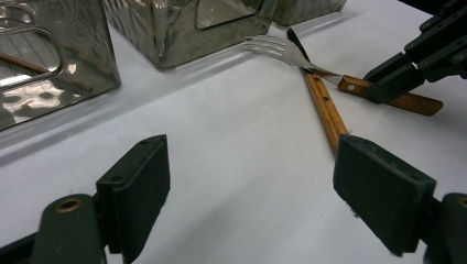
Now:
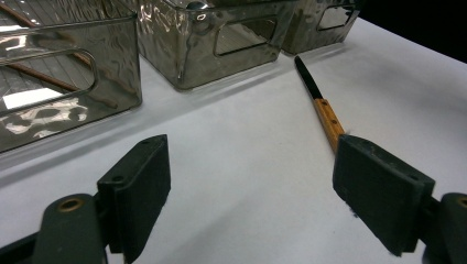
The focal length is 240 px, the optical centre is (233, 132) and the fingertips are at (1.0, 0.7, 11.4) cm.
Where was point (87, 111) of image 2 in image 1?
[59, 96]
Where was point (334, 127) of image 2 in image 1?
[326, 105]
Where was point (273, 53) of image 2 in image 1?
[263, 25]
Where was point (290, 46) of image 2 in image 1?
[282, 18]
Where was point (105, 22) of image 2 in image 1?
out of view
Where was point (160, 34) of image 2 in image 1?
[135, 8]
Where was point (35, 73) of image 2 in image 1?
[3, 55]
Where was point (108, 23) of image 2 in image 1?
out of view
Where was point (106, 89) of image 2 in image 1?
[78, 71]
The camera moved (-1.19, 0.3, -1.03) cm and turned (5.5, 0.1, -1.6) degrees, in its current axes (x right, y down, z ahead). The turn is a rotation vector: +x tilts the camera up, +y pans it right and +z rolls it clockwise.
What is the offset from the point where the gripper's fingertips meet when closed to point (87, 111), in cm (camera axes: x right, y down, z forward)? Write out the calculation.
Same point in image 1: (59, 96)
Lens distortion: small
Corrected for the turn = (59, 96) rotated by (-5.5, -0.1, 1.6) degrees = (61, 114)
Disparity in x = 61 - 87 = -26 px
Pixels from centre = 61 - 233 = -172 px
Depth = (focal length · move right - pixels from centre · move ahead) / disparity = (240 · (-1.19) - (-172) · (-1.03)) / (-26) = (-285.6 - 177.16) / (-26) = -462.76 / (-26) = 17.8 cm
Right of the camera = (x - centre x) · depth / focal length = (87 - 233) · 17.8 / 240 = -10.8 cm
Down from the camera = (y - centre y) · depth / focal length = (111 - 132) · 17.8 / 240 = -1.6 cm
From the fingertips = (right, down, depth) - fingertips = (-10.8, -1.6, 17.8) - (1.0, 0.7, 11.4) = (-11.8, -2.3, 6.4) cm
Between the fingers? no
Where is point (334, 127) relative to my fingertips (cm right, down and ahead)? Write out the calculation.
Same point in image 1: (326, 105)
Lens distortion: small
Corrected for the turn = (326, 105) rotated by (-5.5, -0.1, 1.6) degrees = (325, 131)
Disparity in x = 325 - 334 = -9 px, too small to triangulate
Depth by eye ≈ 21.8 cm
Right of the camera = (x - centre x) · depth / focal length = (334 - 233) · 21.8 / 240 = 9.2 cm
Down from the camera = (y - centre y) · depth / focal length = (127 - 132) · 21.8 / 240 = -0.5 cm
From the fingertips = (right, down, depth) - fingertips = (9.2, -0.5, 21.8) - (1.0, 0.7, 11.4) = (8.2, -1.2, 10.4) cm
Between the fingers? no
